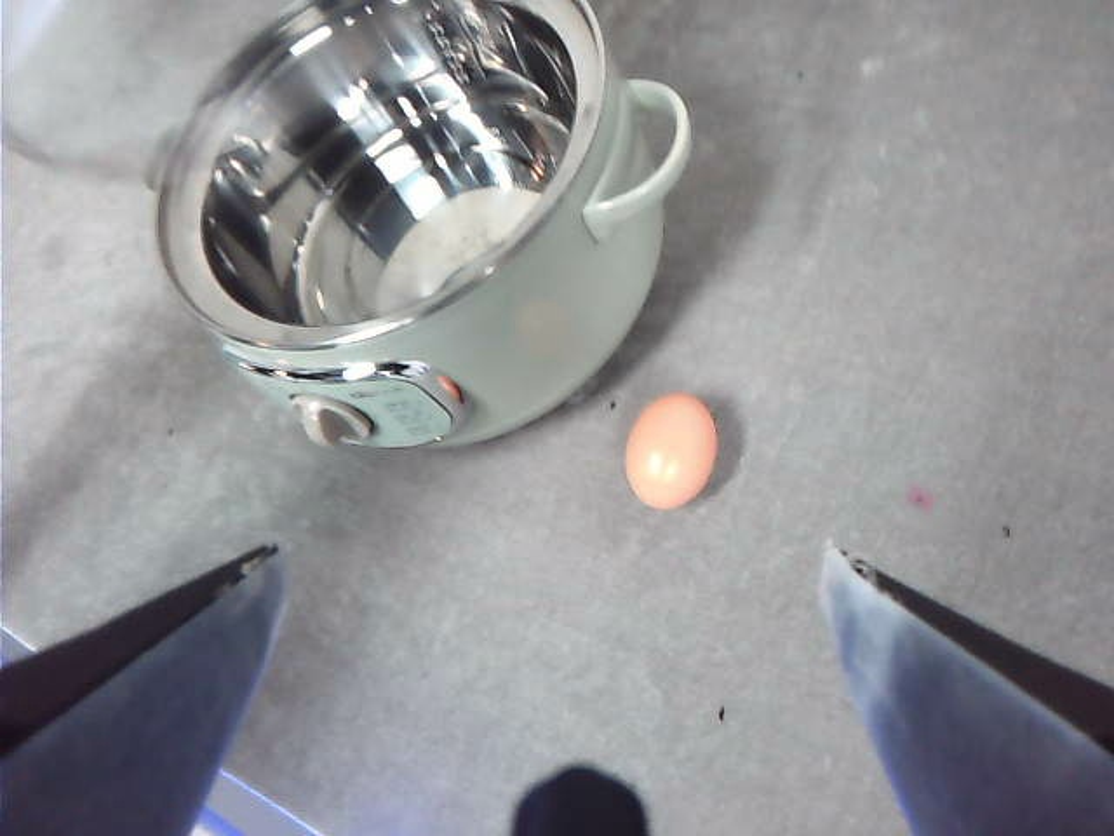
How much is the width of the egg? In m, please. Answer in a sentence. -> A gripper closing on the egg needs an opening of about 0.043 m.
